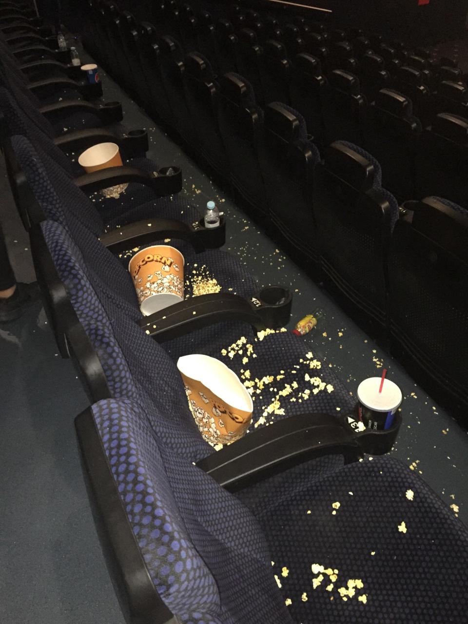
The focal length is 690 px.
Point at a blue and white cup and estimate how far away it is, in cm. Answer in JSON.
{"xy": [378, 403], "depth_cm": 158.3}
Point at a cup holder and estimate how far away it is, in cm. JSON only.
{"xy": [379, 438], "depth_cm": 153.9}
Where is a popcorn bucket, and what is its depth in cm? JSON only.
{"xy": [216, 399], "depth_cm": 141.3}
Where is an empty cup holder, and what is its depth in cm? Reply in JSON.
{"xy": [274, 305], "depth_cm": 192.3}
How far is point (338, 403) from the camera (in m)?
1.603
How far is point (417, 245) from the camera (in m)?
1.710
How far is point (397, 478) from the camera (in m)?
1.450
